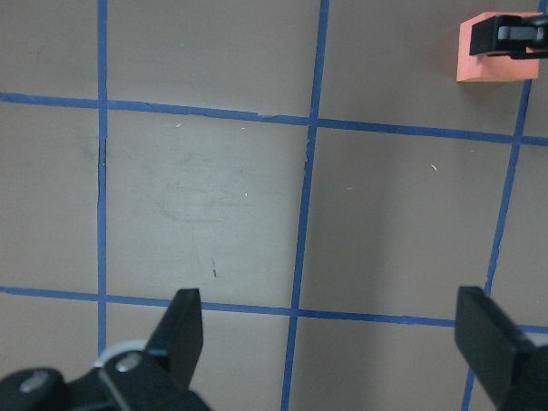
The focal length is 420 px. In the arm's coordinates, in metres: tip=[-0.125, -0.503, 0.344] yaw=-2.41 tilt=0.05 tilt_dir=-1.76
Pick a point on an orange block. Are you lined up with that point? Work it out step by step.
Orange block: at (474, 68)
Spot straight below the gripper: (303, 172)
Offset right in the image ≈ 0.176 m
Offset up in the image ≈ 0.111 m
Image right, in the arm's axes = (cos(yaw), sin(yaw)) = (cos(-2.41), sin(-2.41)) = (-0.744, -0.668)
Image up, in the arm's axes = (-sin(yaw), cos(yaw)) = (0.668, -0.744)
Move = offset right × image right + offset up × image up = 0.176 × (-0.744, -0.668) + 0.111 × (0.668, -0.744) = (-0.057, -0.200) m
New position = tip + move = (-0.125, -0.503) + (-0.057, -0.200) = (-0.182, -0.703) m
Length of the move = √((-0.057)² + (-0.200)²) = 0.208 m
Lined up (within 0.02 m)? 0.208 ≥ 0.02, so no
